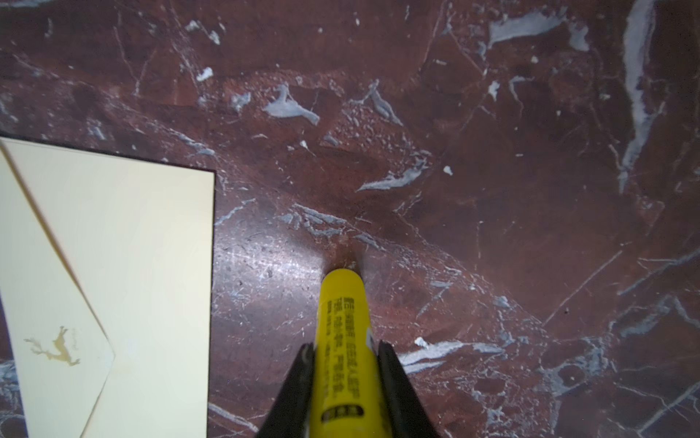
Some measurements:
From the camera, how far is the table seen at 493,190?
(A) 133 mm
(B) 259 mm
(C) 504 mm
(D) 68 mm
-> (A) 133 mm
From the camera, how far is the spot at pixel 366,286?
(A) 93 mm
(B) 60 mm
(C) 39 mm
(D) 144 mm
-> (D) 144 mm
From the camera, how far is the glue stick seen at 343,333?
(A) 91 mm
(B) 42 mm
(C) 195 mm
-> (A) 91 mm
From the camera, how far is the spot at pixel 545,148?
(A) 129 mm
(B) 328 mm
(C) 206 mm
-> (A) 129 mm
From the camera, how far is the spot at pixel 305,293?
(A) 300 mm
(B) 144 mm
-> (B) 144 mm
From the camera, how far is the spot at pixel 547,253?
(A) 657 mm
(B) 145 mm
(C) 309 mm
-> (B) 145 mm
